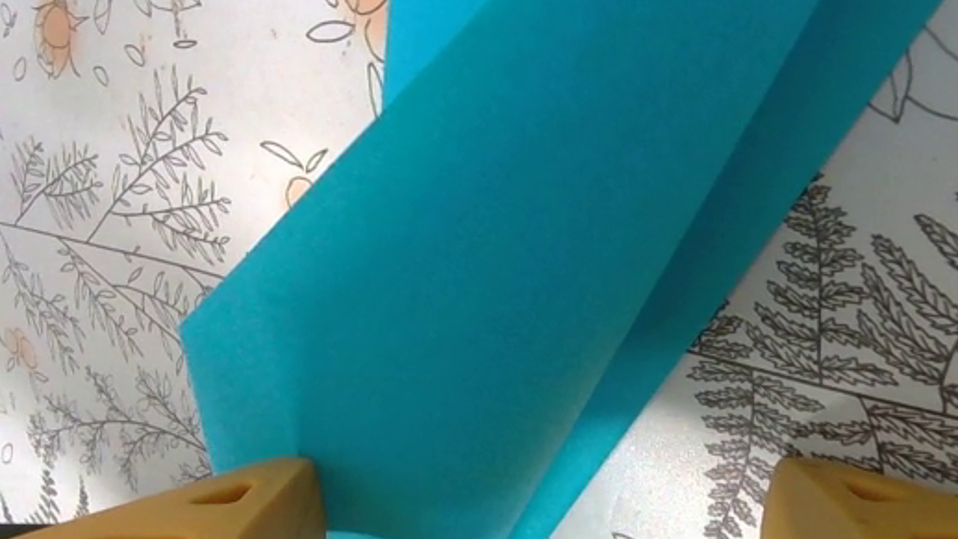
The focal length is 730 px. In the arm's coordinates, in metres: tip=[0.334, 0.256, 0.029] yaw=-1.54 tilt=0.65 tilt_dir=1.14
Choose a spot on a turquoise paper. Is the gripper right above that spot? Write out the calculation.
Turquoise paper: pixel (417, 338)
Where the gripper would land: (597, 453)
Gap right in the image ≈ -0.012 m
Gap up in the image ≈ 0.021 m
Image right, in the arm's axes = (cos(yaw), sin(yaw)) = (cos(-1.54), sin(-1.54)) = (0.031, -1.000)
Image up, in the arm's axes = (-sin(yaw), cos(yaw)) = (1.000, 0.031)
Move = gap right × image right + gap up × image up = -0.012 × (0.031, -1.000) + 0.021 × (1.000, 0.031) = (0.021, 0.013) m
Target = tip + move = (0.334, 0.256) + (0.021, 0.013) = (0.355, 0.269) m
Length of the move = √(0.021² + 0.013²) = 0.025 m
Lined up (within 0.02 m)? 0.025 ≥ 0.02, so no
